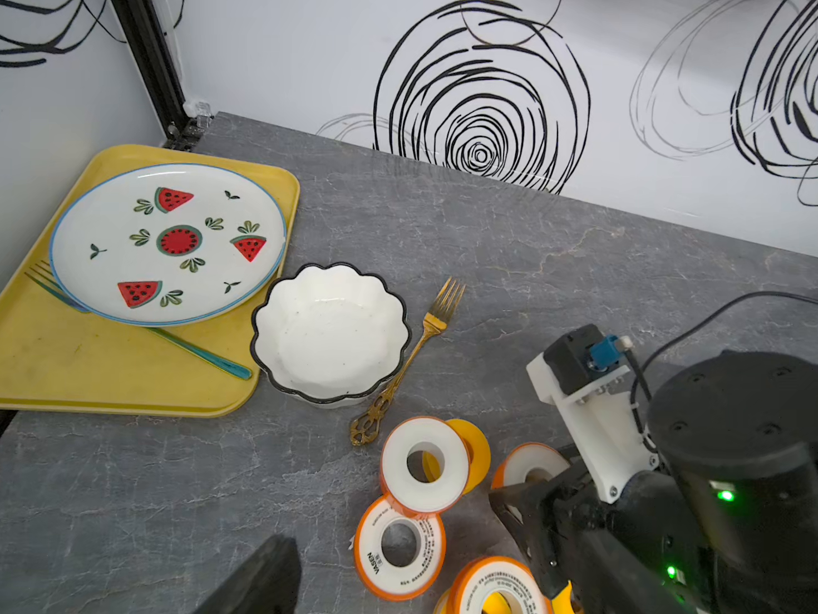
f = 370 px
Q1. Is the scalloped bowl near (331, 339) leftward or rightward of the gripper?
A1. Left

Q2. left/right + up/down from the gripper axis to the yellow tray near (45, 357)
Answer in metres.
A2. Left by 0.333 m, then down by 0.070 m

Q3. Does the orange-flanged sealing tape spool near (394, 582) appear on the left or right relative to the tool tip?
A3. Left

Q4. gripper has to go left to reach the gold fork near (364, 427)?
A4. Yes

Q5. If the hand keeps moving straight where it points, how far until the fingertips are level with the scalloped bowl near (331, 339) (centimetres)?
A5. About 27.0 cm

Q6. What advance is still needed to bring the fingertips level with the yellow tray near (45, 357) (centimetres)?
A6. About 21.4 cm

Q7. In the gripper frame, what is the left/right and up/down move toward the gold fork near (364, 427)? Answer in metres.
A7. Left by 0.067 m, then down by 0.137 m

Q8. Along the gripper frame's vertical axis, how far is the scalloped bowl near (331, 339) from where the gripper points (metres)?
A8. Down by 0.083 m

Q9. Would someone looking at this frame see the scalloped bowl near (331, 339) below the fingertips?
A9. No

